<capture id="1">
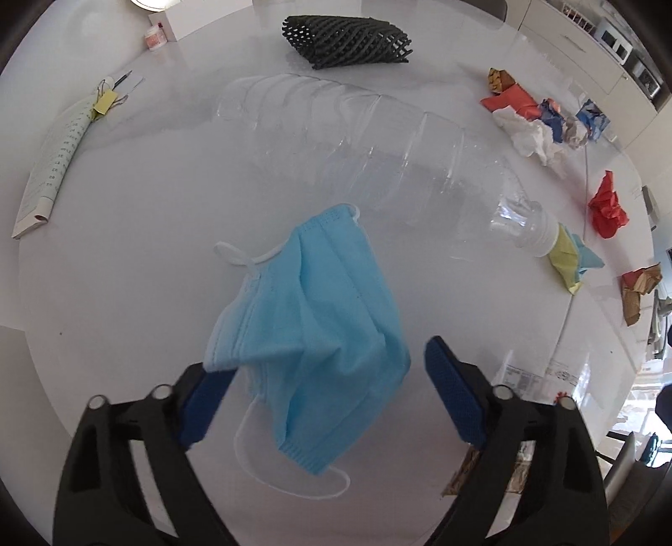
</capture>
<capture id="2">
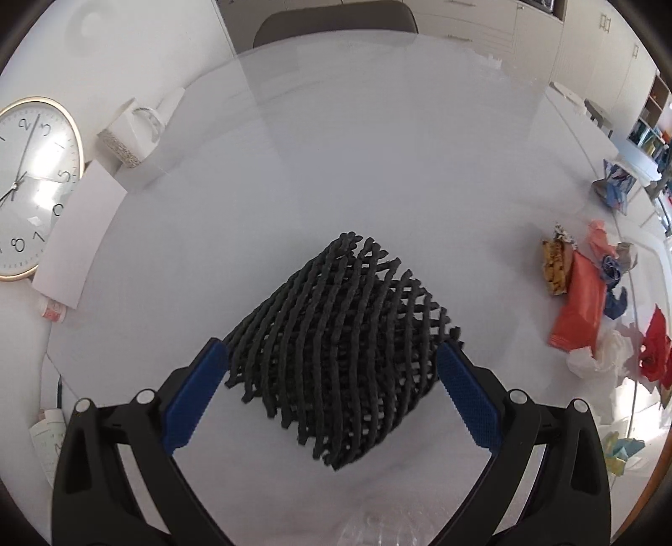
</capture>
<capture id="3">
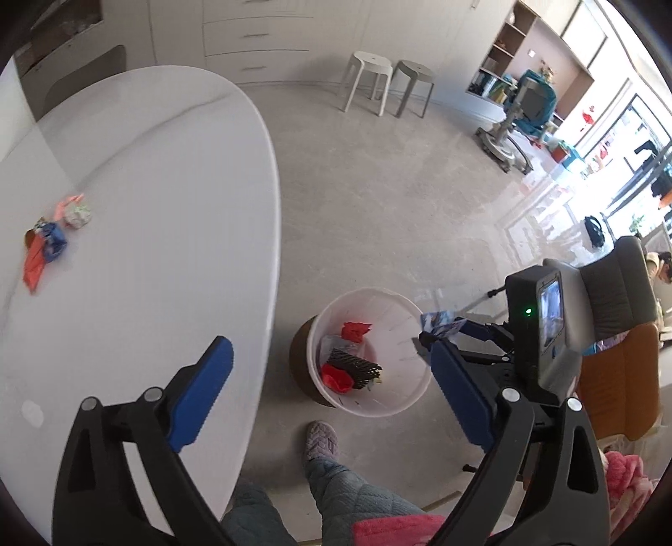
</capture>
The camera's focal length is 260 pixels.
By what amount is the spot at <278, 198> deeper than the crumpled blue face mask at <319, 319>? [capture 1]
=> 7.9 centimetres farther.
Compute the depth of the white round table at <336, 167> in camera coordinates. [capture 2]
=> Its depth is about 22.9 centimetres.
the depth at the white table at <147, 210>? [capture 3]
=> I'd say 24.8 centimetres.
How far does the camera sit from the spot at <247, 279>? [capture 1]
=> The camera is 14.9 centimetres from the spot at <247, 279>.
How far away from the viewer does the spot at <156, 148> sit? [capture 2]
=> Close to 31.7 centimetres.
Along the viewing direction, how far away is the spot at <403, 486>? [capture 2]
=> About 12.1 centimetres from the camera.
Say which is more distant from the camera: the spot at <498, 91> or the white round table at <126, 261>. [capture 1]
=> The spot at <498, 91> is more distant.
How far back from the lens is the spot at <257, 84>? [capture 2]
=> Depth: 34.4 centimetres.
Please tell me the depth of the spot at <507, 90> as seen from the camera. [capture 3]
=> I'd say 173.8 centimetres.
